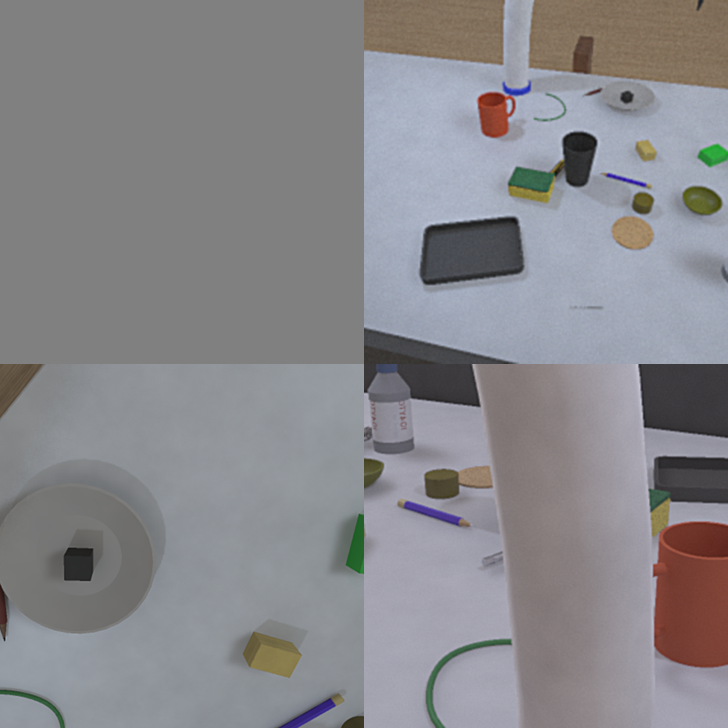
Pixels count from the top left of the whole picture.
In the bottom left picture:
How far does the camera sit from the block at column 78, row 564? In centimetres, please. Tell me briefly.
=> Looks like 33.9 cm.
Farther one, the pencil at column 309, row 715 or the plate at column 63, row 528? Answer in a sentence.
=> My answer is the pencil.
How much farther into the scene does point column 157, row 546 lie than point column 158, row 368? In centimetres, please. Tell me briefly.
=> 5.2 cm farther.
